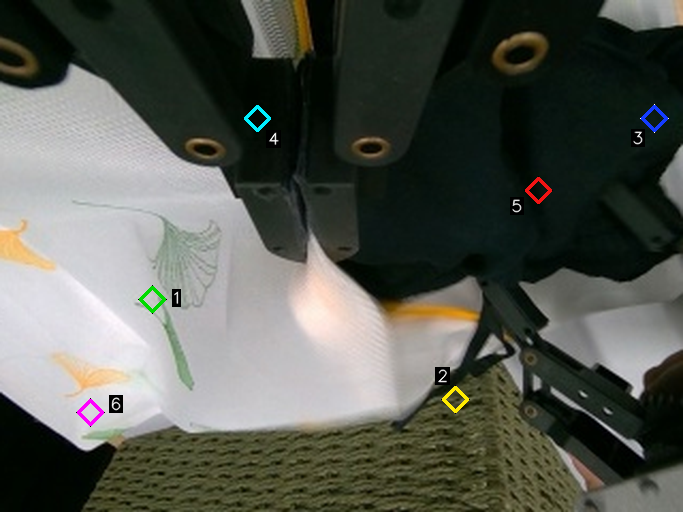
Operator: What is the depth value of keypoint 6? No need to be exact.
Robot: about 15 in
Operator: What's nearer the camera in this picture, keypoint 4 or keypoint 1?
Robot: keypoint 4
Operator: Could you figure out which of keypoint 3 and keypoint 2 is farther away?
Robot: keypoint 2
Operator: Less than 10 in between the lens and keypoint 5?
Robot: yes
